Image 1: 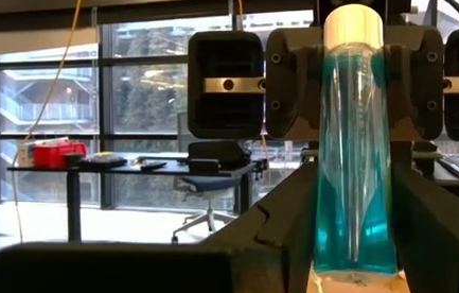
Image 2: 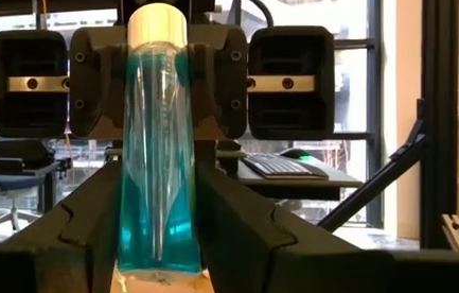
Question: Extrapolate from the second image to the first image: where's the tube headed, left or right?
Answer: right

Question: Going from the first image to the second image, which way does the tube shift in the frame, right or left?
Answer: left

